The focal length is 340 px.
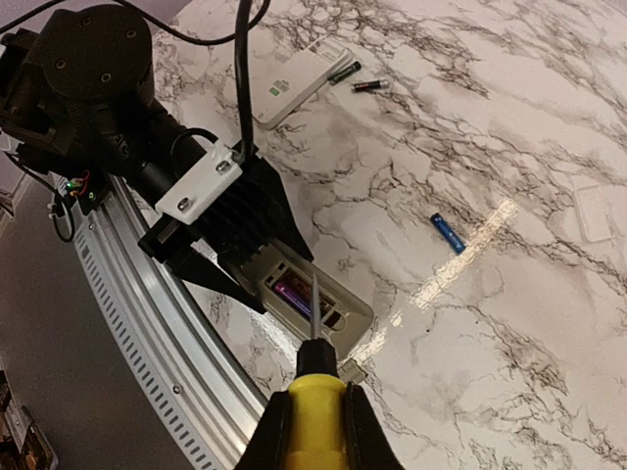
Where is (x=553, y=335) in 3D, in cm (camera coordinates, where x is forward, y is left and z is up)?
(23.9, -22.3, -9.3)

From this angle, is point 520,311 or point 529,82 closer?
point 520,311

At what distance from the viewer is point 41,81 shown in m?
0.13

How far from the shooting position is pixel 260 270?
0.25 metres

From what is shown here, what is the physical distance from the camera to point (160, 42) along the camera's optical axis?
51.1 cm

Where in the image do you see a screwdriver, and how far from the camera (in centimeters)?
(315, 387), 8.7 centimeters

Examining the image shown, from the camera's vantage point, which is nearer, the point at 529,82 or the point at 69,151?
the point at 69,151

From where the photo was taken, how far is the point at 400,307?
11.45 inches

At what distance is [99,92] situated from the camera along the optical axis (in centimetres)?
12.5

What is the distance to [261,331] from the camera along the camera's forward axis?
1.063 ft

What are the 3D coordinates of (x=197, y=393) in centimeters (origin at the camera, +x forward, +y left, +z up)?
(32.9, 11.9, -17.6)

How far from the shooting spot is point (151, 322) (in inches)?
14.47

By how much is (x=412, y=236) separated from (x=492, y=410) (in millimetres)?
180

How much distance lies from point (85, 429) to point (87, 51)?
49.7 cm

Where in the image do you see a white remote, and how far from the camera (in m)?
(305, 73), 0.366 m

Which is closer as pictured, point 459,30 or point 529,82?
point 529,82

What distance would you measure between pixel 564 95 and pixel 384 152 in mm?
229

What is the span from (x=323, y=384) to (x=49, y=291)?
0.57 m

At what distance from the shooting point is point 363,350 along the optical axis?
29.1 cm
